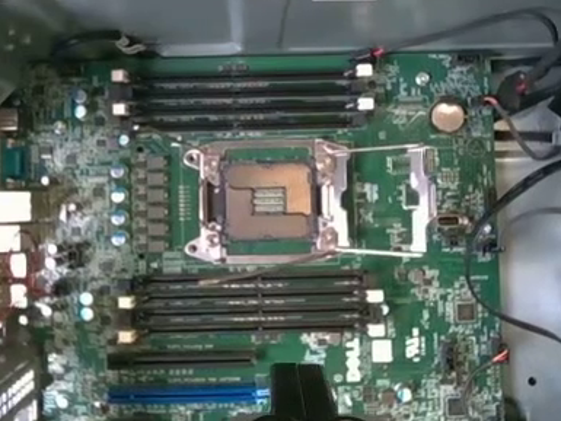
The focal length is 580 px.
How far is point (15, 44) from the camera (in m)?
0.302
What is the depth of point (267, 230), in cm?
35.5
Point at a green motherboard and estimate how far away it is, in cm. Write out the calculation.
Location: (245, 213)
Endpoints: (37, 271), (463, 233)
Span in the image = sqrt((463 - 37)^2 + (271 - 233)^2) = 428 px
Physical span: about 26.6 cm
Distance from the camera = focal length * physical span / span in the image = 580 * 26.6 / 428 = 36.0 cm
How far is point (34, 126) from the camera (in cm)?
36.1
